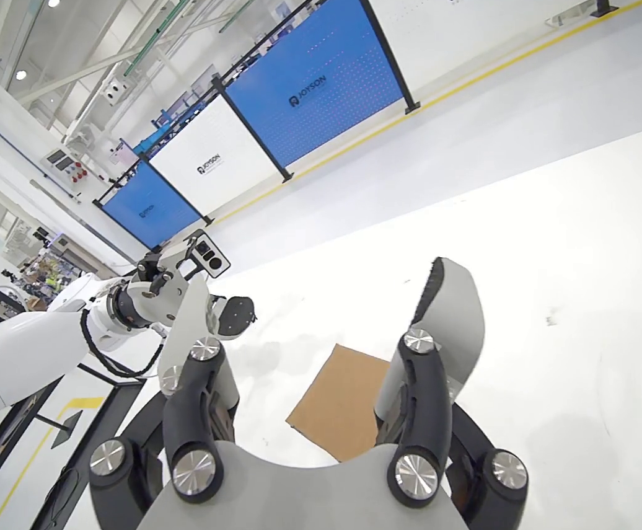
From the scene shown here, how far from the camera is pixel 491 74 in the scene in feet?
7.142

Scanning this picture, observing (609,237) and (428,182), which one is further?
(428,182)

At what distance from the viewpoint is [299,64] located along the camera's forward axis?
2.293m

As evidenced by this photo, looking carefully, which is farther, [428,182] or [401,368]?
[428,182]

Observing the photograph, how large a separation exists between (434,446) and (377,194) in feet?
6.317

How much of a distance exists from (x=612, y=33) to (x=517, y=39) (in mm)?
613

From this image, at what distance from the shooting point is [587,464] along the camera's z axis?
185mm

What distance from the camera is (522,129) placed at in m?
1.560

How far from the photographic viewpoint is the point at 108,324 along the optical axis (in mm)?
347

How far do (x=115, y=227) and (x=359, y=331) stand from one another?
4222 millimetres

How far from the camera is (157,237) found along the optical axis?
12.512ft

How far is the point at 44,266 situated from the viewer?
330.4 cm

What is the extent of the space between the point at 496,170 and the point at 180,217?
3335mm

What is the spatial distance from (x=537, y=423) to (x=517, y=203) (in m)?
0.264

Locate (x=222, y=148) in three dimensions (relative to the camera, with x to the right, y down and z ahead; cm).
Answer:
(-98.2, -113.8, 289.8)

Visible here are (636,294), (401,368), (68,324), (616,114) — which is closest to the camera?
(401,368)

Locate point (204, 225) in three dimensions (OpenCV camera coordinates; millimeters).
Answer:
(-1440, -484, 3599)

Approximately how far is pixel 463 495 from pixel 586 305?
0.877 feet

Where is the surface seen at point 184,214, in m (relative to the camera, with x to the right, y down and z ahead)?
(-1.650, -0.601, 3.535)

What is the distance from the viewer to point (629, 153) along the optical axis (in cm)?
31.6

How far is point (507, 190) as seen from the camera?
0.396 m

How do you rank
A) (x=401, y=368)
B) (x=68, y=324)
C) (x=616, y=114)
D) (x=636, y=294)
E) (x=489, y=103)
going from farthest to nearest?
1. (x=489, y=103)
2. (x=616, y=114)
3. (x=68, y=324)
4. (x=636, y=294)
5. (x=401, y=368)

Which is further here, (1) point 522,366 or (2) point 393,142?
(2) point 393,142
